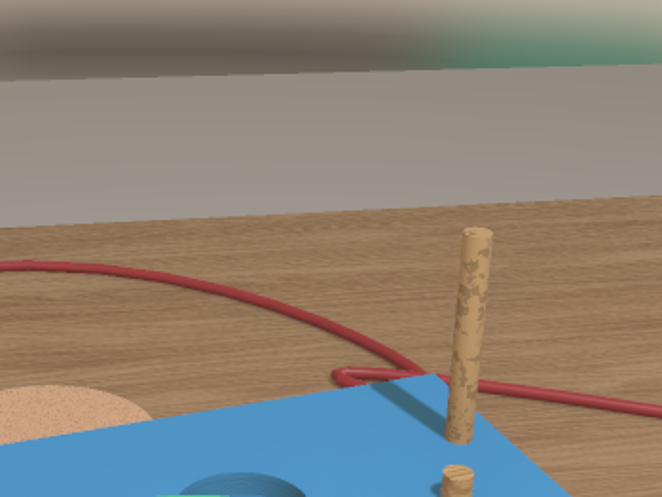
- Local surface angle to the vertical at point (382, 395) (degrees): 90°
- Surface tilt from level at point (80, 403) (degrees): 0°
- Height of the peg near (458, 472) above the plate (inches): 0.3 inches
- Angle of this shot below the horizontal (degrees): 21°
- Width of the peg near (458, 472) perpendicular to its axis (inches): 0.3 inches
